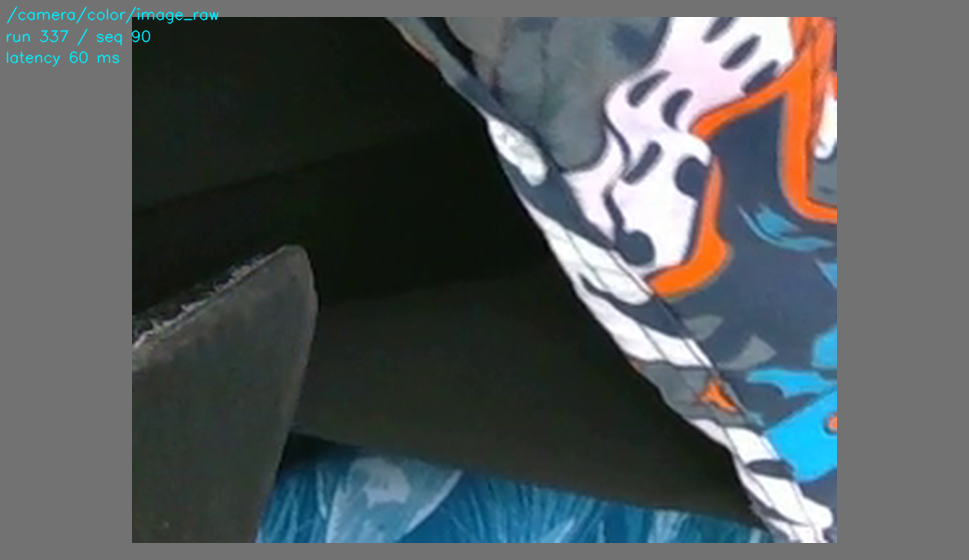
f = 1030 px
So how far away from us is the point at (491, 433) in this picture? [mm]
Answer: approximately 245 millimeters
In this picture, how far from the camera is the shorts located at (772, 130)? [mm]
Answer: approximately 240 millimeters
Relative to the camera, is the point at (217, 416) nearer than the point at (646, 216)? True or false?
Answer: true
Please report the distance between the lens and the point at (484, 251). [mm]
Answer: approximately 235 millimeters
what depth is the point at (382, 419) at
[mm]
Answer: approximately 234 millimeters
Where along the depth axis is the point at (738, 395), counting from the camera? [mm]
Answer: approximately 239 millimeters
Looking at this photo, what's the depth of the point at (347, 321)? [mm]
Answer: approximately 227 millimeters
